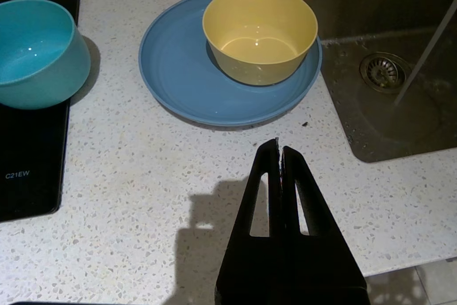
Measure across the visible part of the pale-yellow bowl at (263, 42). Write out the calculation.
Physical size ~ 11.3 cm
Endpoints: (209, 42), (313, 42)
Size in the image = 313 - 209 = 104 px
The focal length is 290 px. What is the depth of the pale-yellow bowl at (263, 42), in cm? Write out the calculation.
Depth = focal length * physical size / size in the image = 290 * 11.3 / 104 = 31.5 cm
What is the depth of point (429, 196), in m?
0.275
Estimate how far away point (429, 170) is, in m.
0.287
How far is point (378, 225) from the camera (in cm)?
26.2
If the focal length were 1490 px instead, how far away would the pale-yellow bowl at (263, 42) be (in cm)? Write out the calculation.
Depth = focal length * physical size / size in the image = 1490 * 11.3 / 104 = 161.9 cm
